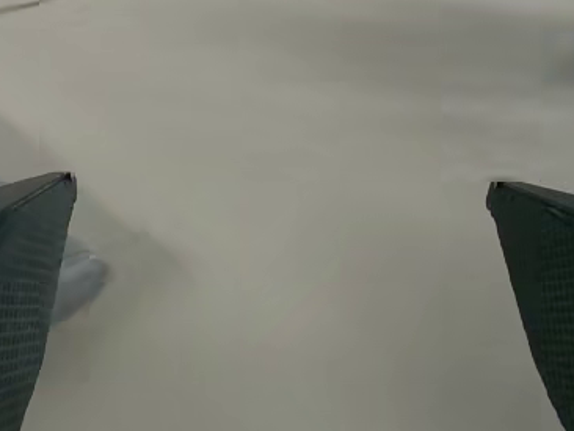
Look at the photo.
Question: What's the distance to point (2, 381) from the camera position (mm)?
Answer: Maybe 70 mm.

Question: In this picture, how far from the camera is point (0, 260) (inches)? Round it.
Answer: About 3 in from the camera.

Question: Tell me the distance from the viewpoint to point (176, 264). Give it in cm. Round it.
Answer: Somewhere near 17 cm.

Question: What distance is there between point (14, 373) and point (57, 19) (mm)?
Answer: 245 mm or so.

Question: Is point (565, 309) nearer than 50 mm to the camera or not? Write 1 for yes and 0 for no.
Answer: 0

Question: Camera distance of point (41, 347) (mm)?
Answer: About 84 mm.

